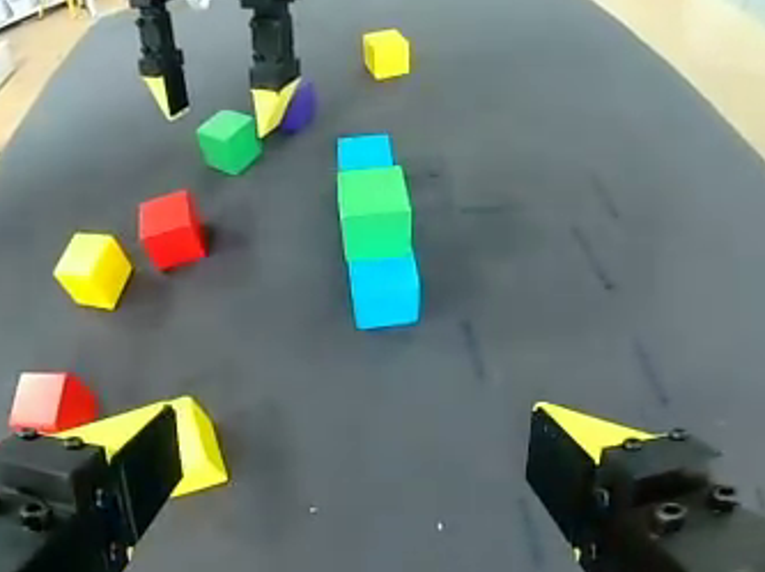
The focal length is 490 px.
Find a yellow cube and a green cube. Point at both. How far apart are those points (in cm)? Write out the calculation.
Yellow cube: at (93, 269), depth ≈ 22.9 cm
Green cube: at (373, 198), depth ≈ 20.7 cm
Difference across the image ≈ 15.2 cm
Depth difference = 22.9 - 20.7 = 2.2 cm
Total distance = √(difference across the image² + depth difference²) = √(15.2² + 2.2²) = 15.4 cm
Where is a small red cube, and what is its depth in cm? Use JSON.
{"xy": [168, 228], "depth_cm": 24.7}
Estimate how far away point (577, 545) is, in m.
0.07
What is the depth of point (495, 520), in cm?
16.6
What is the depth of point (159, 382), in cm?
21.6
